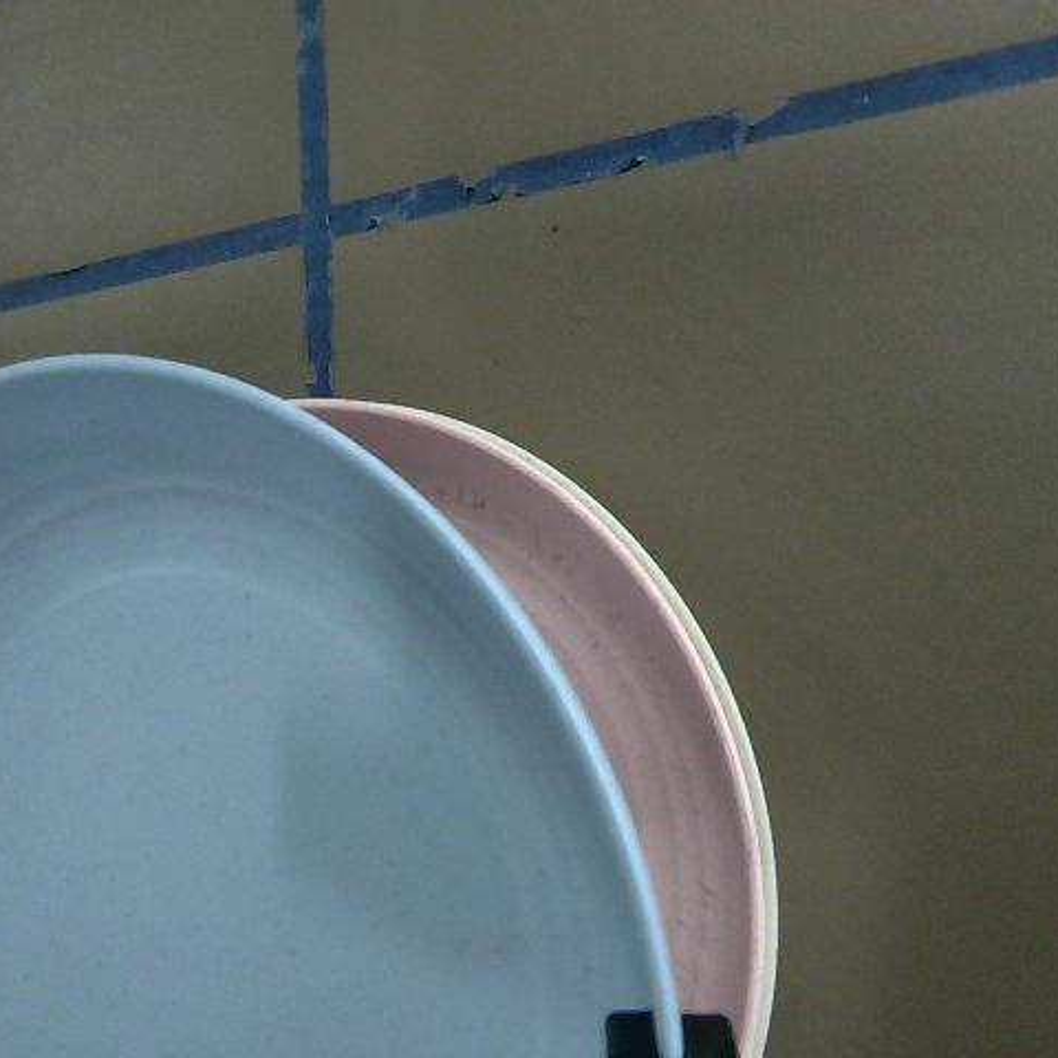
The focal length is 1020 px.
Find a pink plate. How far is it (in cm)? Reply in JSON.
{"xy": [629, 644], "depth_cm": 23.0}
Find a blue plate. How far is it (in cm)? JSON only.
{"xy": [241, 776], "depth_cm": 19.2}
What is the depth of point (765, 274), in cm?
25.1
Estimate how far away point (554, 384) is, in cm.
26.7
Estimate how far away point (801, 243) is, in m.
0.25
